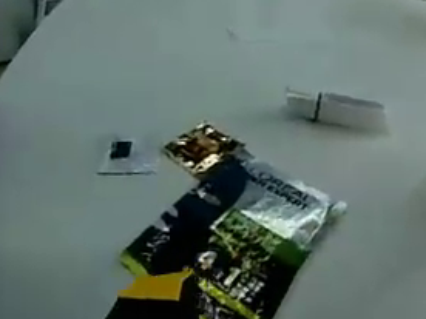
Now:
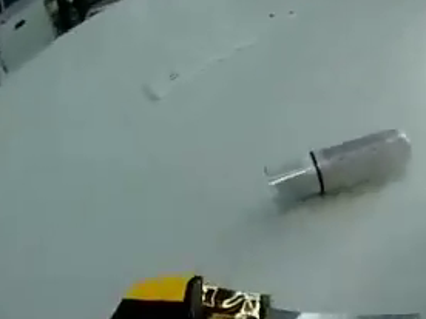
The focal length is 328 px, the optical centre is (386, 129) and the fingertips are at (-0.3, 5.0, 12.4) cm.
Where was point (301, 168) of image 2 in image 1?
[310, 96]
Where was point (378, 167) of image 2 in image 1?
[360, 121]
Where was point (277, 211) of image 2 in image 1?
[280, 118]
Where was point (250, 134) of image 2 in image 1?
[288, 79]
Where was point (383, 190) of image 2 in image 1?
[358, 137]
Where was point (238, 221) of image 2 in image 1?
[253, 109]
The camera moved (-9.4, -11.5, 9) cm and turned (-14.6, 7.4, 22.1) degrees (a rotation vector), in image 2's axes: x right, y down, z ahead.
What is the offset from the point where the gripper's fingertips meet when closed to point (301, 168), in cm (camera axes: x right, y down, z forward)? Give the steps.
Same point in image 1: (310, 96)
Lens distortion: small
Corrected for the turn = (310, 96) rotated by (14.6, -7.4, -22.1) degrees = (235, 50)
Disparity in y = 50 - 168 = -118 px
Pixels from centre = 50 - 129 = -79 px
Depth = (focal length × move down - pixels from centre × move ahead) / disparity = (328 × (-11.5) - (-79) × 9) / (-118) = (-3772 - (-711)) / (-118) = -3061 / (-118) = 25.9 cm
Right of the camera ≈ -6.9 cm
Down from the camera ≈ 3.2 cm
From the fingertips = (right, down, depth) - fingertips = (-6.9, 3.2, 25.9) - (-0.3, 5.0, 12.4) = (-6.6, -1.8, 13.5) cm
Between the fingers? no
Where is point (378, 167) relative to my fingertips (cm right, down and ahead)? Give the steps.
Same point in image 1: (360, 121)
Lens distortion: small
Corrected for the turn = (360, 121) rotated by (14.6, -7.4, -22.1) degrees = (298, 56)
Disparity in y = 56 - 167 = -111 px
Pixels from centre = 56 - 129 = -73 px
Depth = (focal length × move down - pixels from centre × move ahead) / disparity = (328 × (-11.5) - (-73) × 9) / (-111) = (-3772 - (-657)) / (-111) = -3115 / (-111) = 28.1 cm
Right of the camera = (x - centre x) × depth / focal length = (378 - 386) × 28.1 / 328 = -0.7 cm
Down from the camera = (y - centre y) × depth / focal length = (167 - 129) × 28.1 / 328 = 3.3 cm
From the fingertips = (right, down, depth) - fingertips = (-0.7, 3.3, 28.1) - (-0.3, 5.0, 12.4) = (-0.4, -1.7, 15.7) cm
Between the fingers? no
